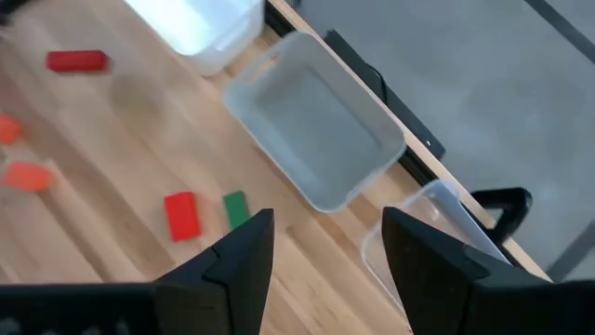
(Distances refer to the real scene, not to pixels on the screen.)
Input: Between point <283, 271> and point <504, 30>, how far is it?
Output: Point <283, 271> lies at a distance from point <504, 30> of about 161.7 cm.
Input: Point <196, 109> or point <436, 94>, farther from camera?
Output: In this photo, of point <196, 109> and point <436, 94>, the more distant one is point <436, 94>.
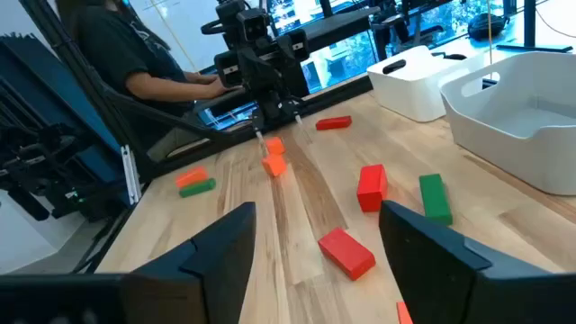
Input: Between point <277, 265> and point <324, 32>, how far is it?
Output: Point <277, 265> lies at a distance from point <324, 32> of about 94.8 cm.
Input: Point <277, 265> or point <184, 231>, farther from camera?
Output: In this photo, of point <277, 265> and point <184, 231>, the more distant one is point <184, 231>.
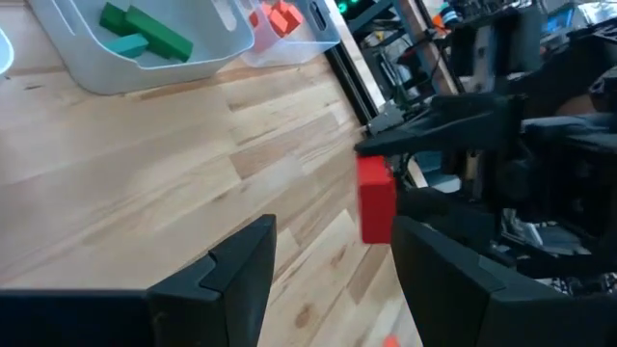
Input: Between point <351, 286> and point <525, 193>, how far is it?
Output: Point <351, 286> lies at a distance from point <525, 193> of about 37.2 cm.
Input: Point <374, 25> or point <525, 193>, farther from camera?
Output: In this photo, of point <374, 25> and point <525, 193>, the more distant one is point <374, 25>.
